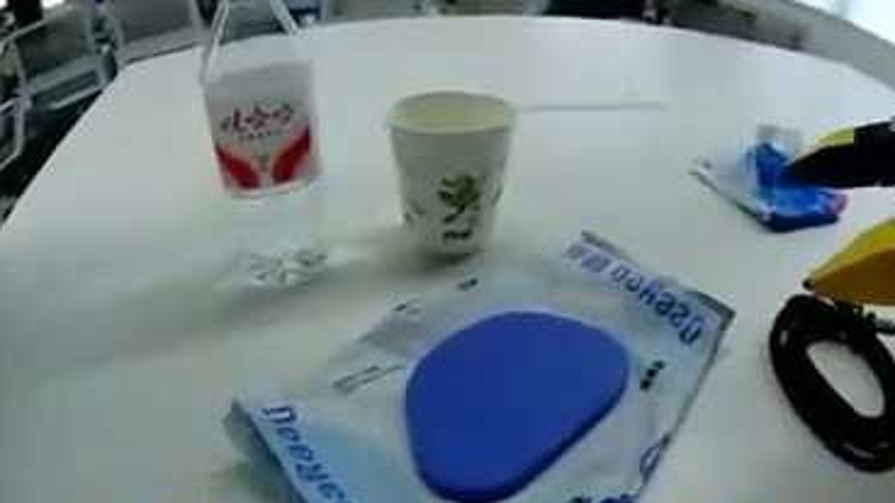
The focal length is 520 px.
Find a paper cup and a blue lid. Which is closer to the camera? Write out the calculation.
Paper cup: pixel (448, 134), depth ≈ 24.1 cm
Blue lid: pixel (514, 387), depth ≈ 21.3 cm
Compare the depths: 21.3 < 24.1
Closer to the camera: blue lid
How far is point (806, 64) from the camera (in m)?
1.069
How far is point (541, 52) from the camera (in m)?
0.717
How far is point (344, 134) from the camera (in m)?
0.445
